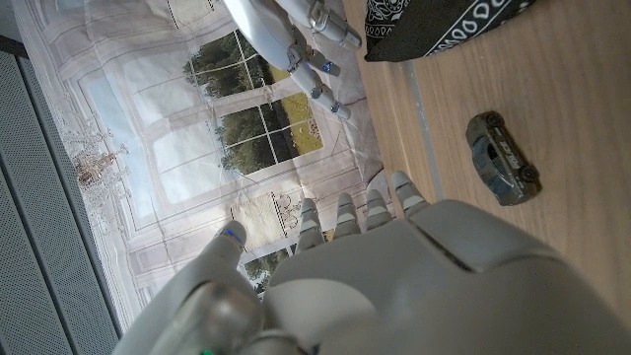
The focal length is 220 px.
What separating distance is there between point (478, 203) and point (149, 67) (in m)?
0.720

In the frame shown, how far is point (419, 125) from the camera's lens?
1.053 ft

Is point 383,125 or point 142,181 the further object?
point 142,181

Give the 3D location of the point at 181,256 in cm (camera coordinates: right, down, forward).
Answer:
(-32.9, 17.3, 56.1)

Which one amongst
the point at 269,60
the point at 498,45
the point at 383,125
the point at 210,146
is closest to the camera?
the point at 498,45

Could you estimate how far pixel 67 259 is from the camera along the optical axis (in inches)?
44.62

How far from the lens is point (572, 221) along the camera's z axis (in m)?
0.145

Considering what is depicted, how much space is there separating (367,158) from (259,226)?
1.043ft

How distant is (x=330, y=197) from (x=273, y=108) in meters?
0.256

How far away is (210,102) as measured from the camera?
545 millimetres

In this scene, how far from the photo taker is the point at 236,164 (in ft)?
1.768

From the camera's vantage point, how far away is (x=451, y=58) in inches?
8.55

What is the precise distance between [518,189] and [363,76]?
45.3 cm

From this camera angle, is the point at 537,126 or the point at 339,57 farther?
the point at 339,57

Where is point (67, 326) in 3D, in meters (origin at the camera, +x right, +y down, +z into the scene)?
(-1.178, 0.640, 1.066)

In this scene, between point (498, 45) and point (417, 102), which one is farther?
point (417, 102)

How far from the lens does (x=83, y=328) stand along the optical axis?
3.685ft

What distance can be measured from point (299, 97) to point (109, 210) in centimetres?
60.2

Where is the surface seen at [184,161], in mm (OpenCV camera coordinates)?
(-307, -49, 536)

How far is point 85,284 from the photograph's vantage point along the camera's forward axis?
3.874 ft

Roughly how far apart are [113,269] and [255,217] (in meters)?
0.445

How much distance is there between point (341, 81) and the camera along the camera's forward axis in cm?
56.6

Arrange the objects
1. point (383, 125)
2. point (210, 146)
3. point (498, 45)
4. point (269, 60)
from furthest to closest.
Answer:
point (210, 146) > point (383, 125) > point (269, 60) > point (498, 45)
